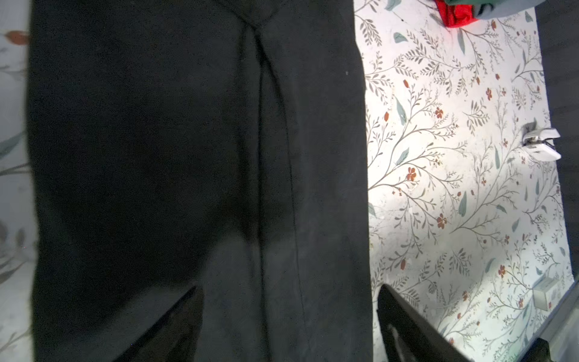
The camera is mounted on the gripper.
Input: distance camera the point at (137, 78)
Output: About 11.2 centimetres.
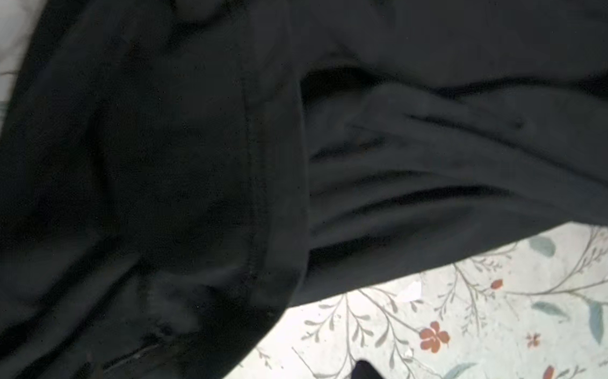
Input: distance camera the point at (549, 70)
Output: About 22.4 centimetres.
